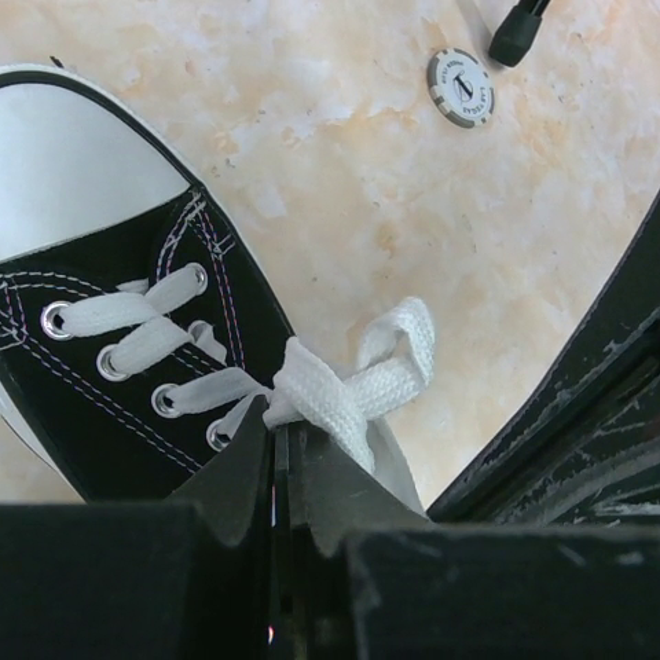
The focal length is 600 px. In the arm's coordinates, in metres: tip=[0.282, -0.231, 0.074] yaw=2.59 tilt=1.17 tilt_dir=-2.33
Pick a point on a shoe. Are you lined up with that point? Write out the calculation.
Shoe: pixel (114, 322)
Where the gripper would land, going straight down: (285, 407)
Gap right in the image ≈ -0.040 m
Gap up in the image ≈ 0.021 m
Image right, in the arm's axes = (cos(yaw), sin(yaw)) = (cos(2.59), sin(2.59)) = (-0.852, 0.524)
Image up, in the arm's axes = (-sin(yaw), cos(yaw)) = (-0.524, -0.852)
Move = gap right × image right + gap up × image up = -0.040 × (-0.852, 0.524) + 0.021 × (-0.524, -0.852) = (0.023, -0.039) m
New position = tip + move = (0.282, -0.231) + (0.023, -0.039) = (0.305, -0.270) m
Length of the move = √(0.023² + (-0.039)²) = 0.045 m
Lined up (within 0.02 m)? 0.045 ≥ 0.02, so no
